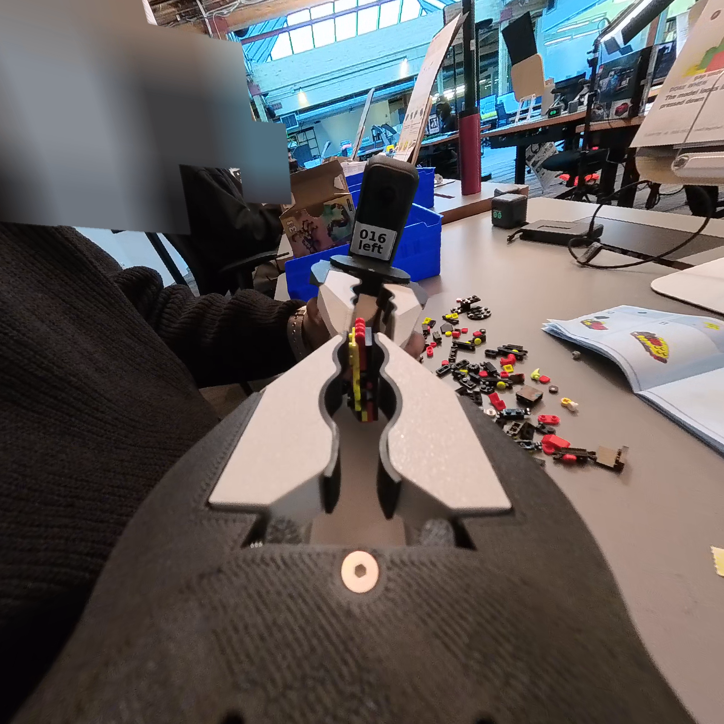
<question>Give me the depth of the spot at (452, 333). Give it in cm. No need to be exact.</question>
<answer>roughly 40 cm</answer>
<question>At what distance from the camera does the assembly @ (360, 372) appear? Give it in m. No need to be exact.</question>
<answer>roughly 0.15 m</answer>
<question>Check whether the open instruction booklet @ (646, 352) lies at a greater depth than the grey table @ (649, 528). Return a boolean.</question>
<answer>true</answer>
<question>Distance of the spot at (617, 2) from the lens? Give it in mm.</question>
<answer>roughly 4183 mm</answer>
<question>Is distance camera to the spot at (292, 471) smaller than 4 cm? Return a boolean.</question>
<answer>false</answer>
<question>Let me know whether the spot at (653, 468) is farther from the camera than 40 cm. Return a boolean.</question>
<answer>false</answer>
